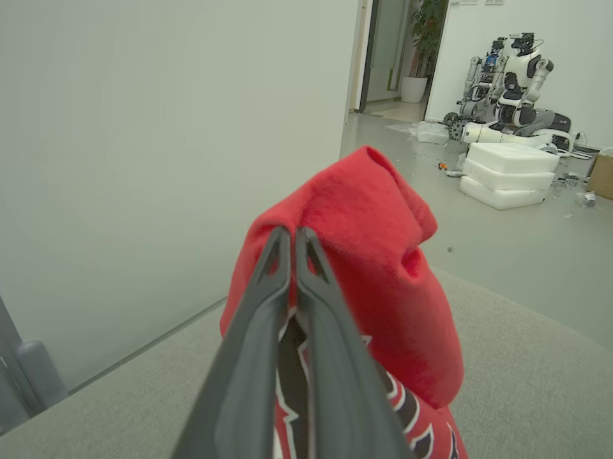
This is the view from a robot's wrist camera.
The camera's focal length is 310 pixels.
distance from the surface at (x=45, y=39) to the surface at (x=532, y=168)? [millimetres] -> Approximately 2117 mm.
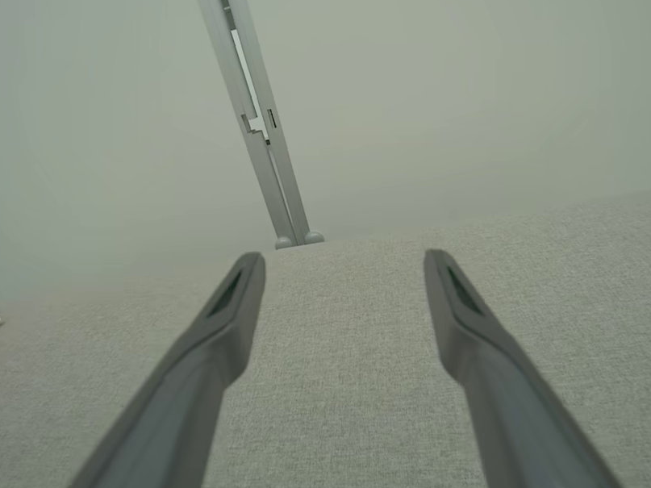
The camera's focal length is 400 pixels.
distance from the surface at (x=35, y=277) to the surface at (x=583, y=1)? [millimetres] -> Approximately 1251 mm.
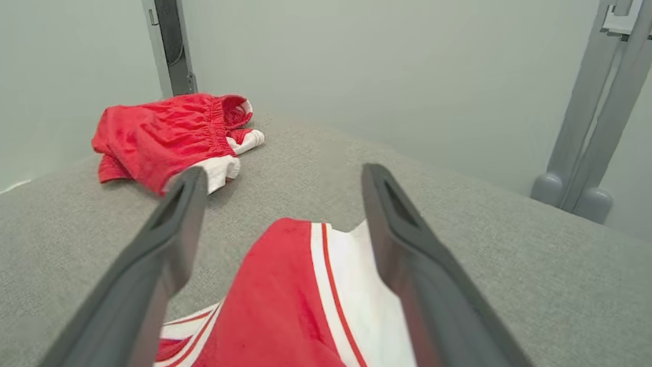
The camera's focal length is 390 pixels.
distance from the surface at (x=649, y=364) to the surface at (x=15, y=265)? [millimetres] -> Approximately 456 mm.
